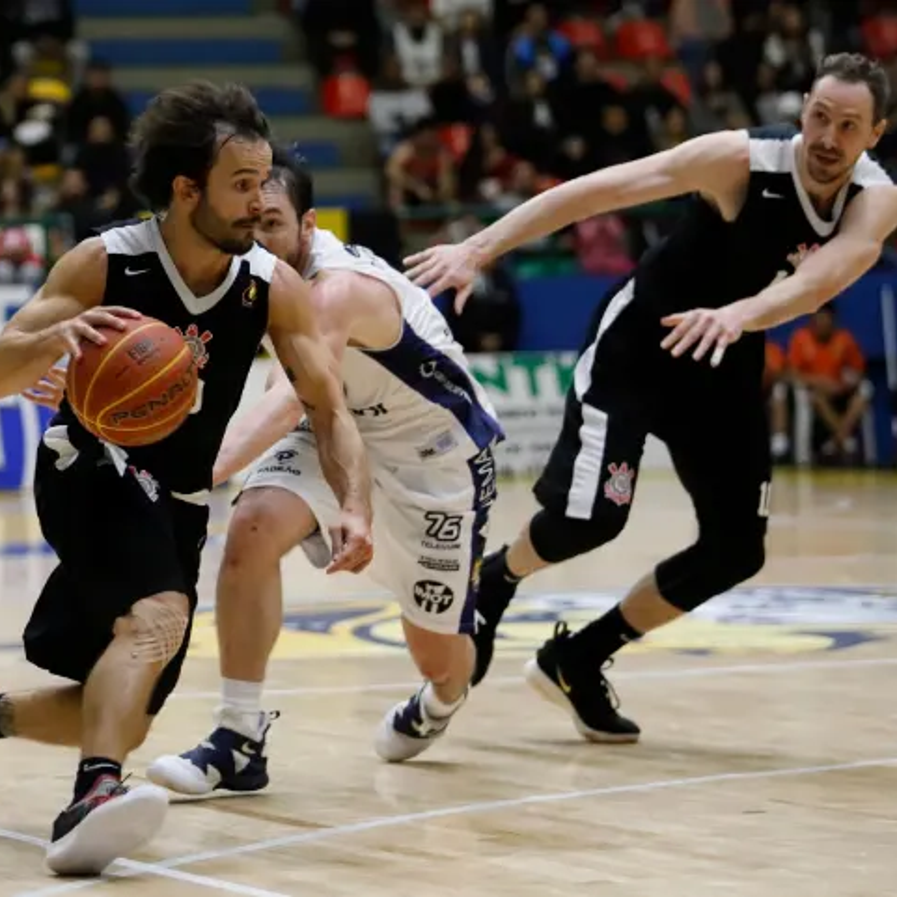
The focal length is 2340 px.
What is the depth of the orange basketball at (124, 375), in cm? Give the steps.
Edge pixels: (66, 382), (199, 382)
Actual size ≈ 28.7 cm
Size in the image = 199 − 66 = 133 px
Distance = focal length × actual size / size in the image = 2340 × 28.7 / 133 = 504.9 cm
